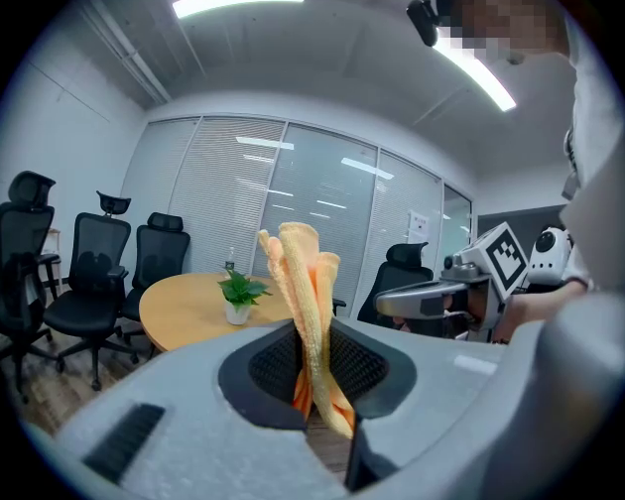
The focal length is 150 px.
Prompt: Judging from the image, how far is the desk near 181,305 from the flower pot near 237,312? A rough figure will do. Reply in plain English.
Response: The real-world distance between the desk near 181,305 and the flower pot near 237,312 is approximately 0.29 m.

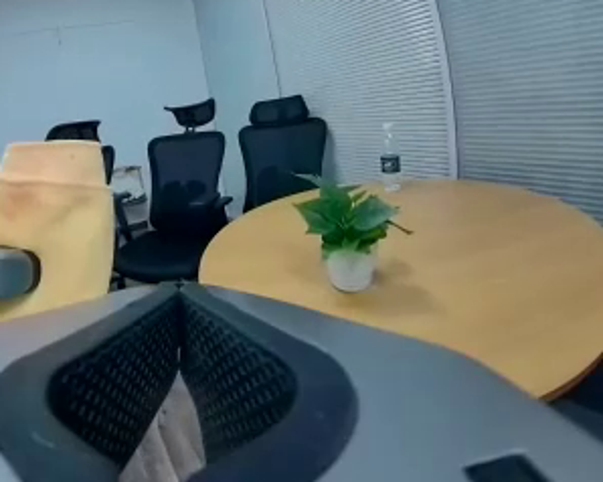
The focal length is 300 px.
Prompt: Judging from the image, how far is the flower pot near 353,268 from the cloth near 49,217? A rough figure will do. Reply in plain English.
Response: The real-world distance between the flower pot near 353,268 and the cloth near 49,217 is approximately 0.53 m.

